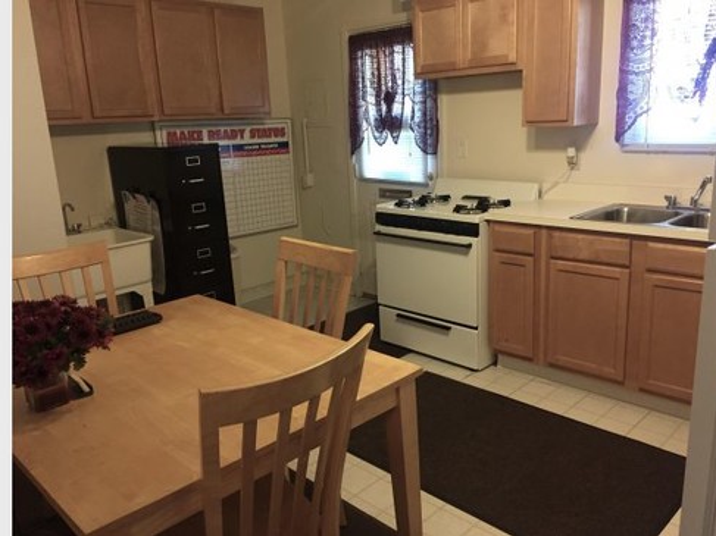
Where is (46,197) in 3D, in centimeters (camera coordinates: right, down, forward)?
(-146, -33, 285)

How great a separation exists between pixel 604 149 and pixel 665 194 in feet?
1.33

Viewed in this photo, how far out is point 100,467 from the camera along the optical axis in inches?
46.4

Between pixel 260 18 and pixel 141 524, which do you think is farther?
pixel 260 18

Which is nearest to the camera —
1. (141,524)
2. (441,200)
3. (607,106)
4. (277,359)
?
(141,524)

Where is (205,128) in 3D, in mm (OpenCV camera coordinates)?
(-1128, -1031, 4463)

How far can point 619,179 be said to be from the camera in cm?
314

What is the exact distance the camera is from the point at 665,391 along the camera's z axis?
264cm

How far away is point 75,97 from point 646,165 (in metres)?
3.22

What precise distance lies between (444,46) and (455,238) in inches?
45.0

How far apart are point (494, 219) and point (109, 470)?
7.60ft

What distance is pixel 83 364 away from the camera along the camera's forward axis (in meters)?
1.44

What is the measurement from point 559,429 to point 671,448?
0.44m

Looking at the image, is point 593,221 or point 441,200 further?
point 441,200

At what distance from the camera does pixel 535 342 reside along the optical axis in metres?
3.07

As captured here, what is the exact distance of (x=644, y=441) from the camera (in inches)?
98.6

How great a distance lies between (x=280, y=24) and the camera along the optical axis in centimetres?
483

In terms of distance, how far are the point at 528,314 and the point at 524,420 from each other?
58cm

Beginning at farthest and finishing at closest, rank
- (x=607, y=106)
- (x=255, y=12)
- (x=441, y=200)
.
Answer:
(x=255, y=12)
(x=441, y=200)
(x=607, y=106)

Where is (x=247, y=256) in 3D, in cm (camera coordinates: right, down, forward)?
(-89, -9, 486)

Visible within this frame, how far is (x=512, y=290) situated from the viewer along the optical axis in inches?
122

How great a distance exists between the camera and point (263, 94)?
4576 mm

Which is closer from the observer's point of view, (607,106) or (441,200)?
(607,106)
